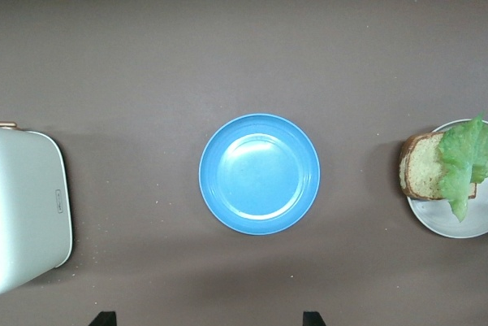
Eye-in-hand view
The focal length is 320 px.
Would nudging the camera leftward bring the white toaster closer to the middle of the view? yes
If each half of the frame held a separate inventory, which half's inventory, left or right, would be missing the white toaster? right
